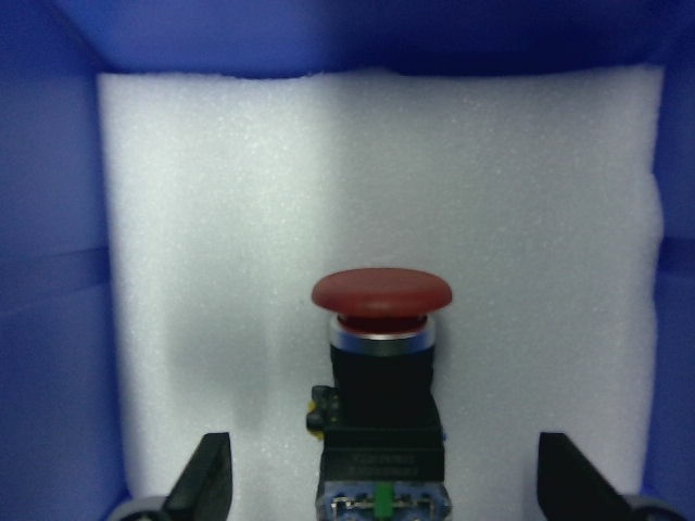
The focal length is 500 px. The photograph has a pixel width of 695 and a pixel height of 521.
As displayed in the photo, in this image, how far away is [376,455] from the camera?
5.29 inches

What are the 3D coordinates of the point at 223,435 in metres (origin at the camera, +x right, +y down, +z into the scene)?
(-0.035, 0.048, 0.140)

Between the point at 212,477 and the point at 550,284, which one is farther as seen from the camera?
the point at 550,284

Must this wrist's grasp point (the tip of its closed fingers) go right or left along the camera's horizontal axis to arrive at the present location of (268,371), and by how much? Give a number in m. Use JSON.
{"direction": "left", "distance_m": 0.039}

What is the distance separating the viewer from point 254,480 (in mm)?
169

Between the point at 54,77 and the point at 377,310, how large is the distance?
0.106 m

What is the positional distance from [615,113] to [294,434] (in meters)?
0.144

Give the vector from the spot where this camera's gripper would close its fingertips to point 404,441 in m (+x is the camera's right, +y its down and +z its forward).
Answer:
(0.002, -0.010, -0.026)

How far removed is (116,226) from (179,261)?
0.022 metres

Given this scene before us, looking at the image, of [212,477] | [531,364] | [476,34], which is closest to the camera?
[212,477]

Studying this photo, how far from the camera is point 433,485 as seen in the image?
13.7cm

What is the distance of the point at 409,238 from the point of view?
160 mm

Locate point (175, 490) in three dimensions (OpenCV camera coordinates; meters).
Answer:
(-0.040, 0.052, 0.115)

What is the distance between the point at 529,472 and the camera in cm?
16.8

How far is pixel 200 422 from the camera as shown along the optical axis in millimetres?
168

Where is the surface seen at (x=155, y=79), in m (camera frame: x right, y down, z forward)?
(-0.060, -0.056, 0.155)

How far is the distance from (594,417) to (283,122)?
0.453 feet

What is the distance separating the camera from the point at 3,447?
11.5cm

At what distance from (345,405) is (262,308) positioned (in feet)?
0.143

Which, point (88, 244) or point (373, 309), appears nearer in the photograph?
point (373, 309)

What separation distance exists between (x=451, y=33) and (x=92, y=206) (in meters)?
0.117

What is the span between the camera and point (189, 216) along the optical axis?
16.0 centimetres

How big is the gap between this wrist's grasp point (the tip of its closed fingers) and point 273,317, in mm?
55

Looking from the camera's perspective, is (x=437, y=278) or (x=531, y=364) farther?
(x=531, y=364)

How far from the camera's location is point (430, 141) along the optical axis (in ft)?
0.512

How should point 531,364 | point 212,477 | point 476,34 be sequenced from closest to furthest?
point 212,477 < point 476,34 < point 531,364
